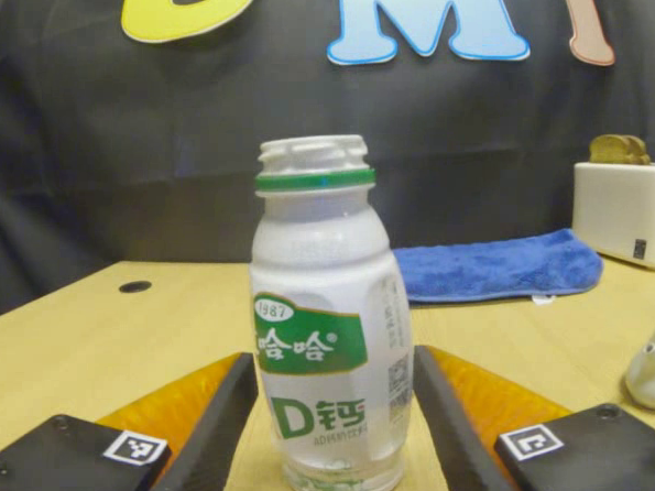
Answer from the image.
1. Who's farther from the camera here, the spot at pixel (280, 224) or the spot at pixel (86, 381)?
the spot at pixel (86, 381)
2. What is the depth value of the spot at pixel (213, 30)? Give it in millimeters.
517 millimeters
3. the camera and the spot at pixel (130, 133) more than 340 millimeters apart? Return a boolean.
true
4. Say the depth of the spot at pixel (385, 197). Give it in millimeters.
590 millimeters
